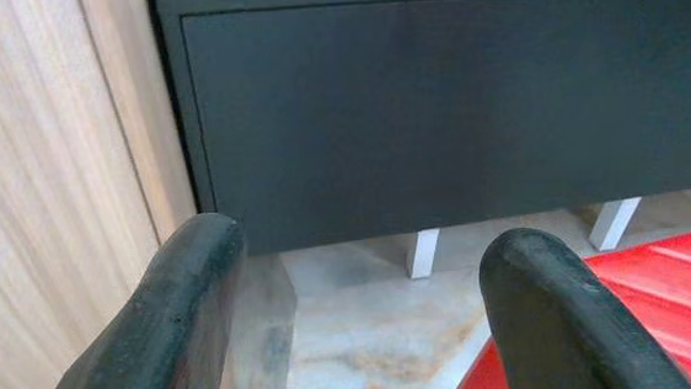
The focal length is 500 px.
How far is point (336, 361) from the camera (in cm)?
84.8
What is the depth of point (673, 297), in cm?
36.1
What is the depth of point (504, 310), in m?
0.097
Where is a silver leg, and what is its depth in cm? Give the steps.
Location: (614, 218)
Edge pixels: (600, 213), (626, 227)
Size in pixels = √((626 − 600)² + (227 − 213)²) = 30 px
Real size ≈ 5.6 cm
Distance = focal length × real size ÷ size in pixels = 500 × 5.6 ÷ 30 = 93.3 cm
